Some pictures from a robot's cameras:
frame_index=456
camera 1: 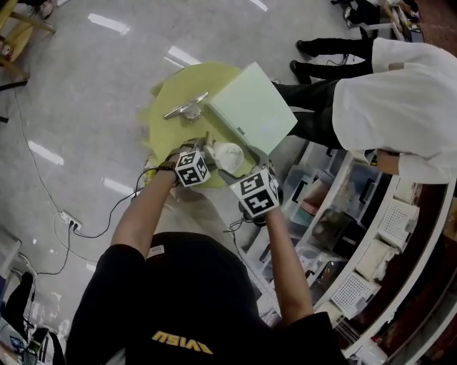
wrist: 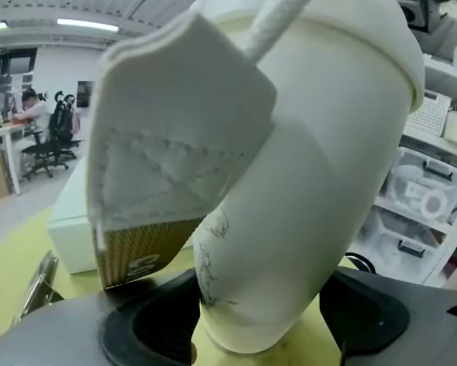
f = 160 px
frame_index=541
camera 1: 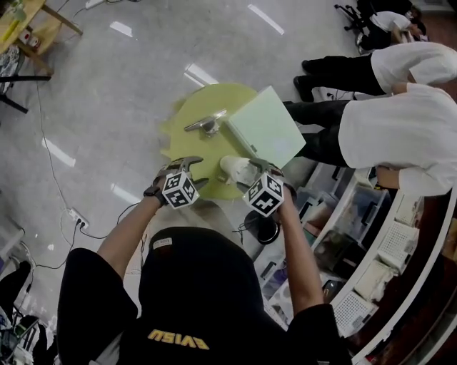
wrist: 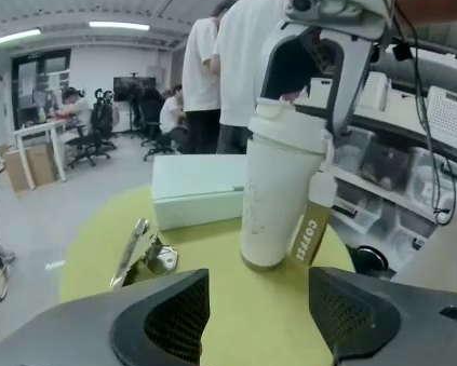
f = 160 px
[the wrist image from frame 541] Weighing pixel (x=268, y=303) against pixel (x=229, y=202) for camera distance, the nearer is pixel (x=268, y=303).
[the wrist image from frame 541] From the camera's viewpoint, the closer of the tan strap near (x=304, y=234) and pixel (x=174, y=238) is the tan strap near (x=304, y=234).
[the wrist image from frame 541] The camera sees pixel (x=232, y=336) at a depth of 13 cm.
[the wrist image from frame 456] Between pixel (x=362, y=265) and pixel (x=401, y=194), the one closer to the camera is pixel (x=401, y=194).
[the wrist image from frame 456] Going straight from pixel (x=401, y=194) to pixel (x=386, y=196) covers 9 cm.
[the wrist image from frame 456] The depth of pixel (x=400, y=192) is 59 cm.
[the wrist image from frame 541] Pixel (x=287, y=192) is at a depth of 14 cm.
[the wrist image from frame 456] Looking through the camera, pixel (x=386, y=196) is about 66 cm away.
